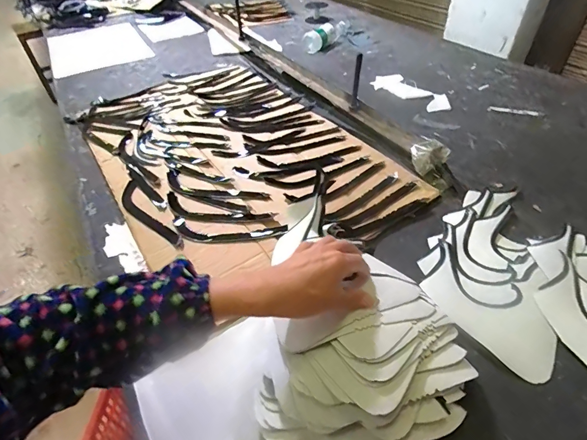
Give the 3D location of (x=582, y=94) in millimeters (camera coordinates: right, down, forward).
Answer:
(746, -324, 915)

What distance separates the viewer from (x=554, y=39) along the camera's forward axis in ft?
6.239

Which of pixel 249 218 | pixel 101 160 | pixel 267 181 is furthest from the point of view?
pixel 101 160

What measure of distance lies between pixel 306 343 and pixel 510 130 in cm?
74.4

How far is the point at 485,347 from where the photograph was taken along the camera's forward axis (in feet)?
1.432

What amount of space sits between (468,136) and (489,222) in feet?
0.943

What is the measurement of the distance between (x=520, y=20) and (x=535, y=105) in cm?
141.9

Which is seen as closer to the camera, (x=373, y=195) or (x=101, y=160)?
(x=373, y=195)

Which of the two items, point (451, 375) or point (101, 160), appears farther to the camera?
point (101, 160)

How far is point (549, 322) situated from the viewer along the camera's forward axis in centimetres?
44.8

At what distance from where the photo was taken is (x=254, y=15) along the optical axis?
163.2 cm

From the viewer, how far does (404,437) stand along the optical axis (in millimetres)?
337

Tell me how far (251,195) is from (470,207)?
1.261 ft

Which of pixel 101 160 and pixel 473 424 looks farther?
pixel 101 160

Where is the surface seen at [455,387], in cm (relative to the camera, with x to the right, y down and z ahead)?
(16.5, 17.1, 36.1)

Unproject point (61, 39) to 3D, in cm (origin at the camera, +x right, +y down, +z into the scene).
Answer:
(-106.0, -82.5, 161.6)

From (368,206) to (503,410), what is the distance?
0.344 meters

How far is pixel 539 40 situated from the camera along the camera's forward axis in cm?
193.7

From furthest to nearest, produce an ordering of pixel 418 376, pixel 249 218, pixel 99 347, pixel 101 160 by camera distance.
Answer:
pixel 101 160 > pixel 249 218 > pixel 418 376 > pixel 99 347

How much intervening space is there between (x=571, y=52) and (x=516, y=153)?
1750mm

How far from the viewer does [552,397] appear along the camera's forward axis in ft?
1.293

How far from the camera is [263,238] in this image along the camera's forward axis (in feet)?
1.879

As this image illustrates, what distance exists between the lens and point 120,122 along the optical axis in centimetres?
89.8
